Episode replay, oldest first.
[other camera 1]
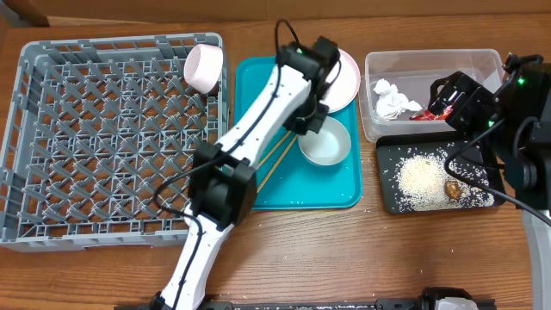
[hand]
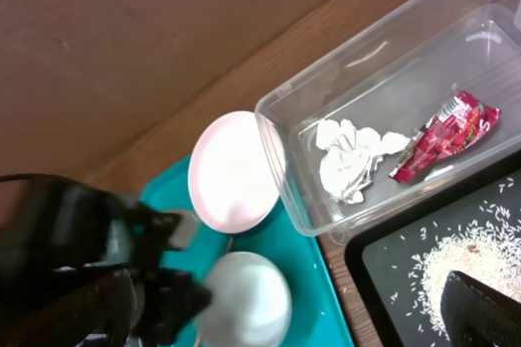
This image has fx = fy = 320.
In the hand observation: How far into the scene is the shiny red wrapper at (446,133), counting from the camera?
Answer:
approx. 37.1cm
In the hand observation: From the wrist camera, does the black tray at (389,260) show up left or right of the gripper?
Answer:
right
